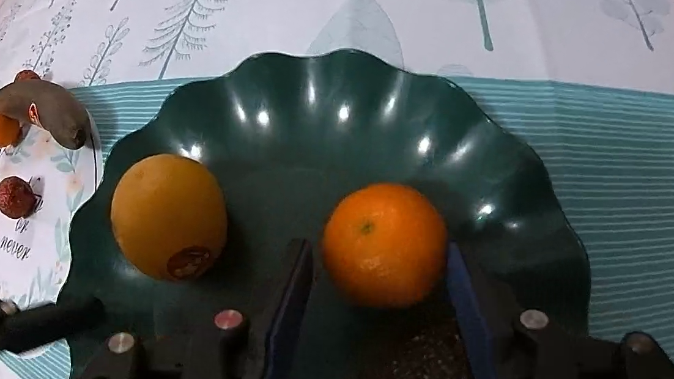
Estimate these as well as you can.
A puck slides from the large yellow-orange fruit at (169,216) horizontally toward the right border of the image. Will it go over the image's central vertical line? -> Yes.
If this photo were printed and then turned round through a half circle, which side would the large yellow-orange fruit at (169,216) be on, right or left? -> Right.
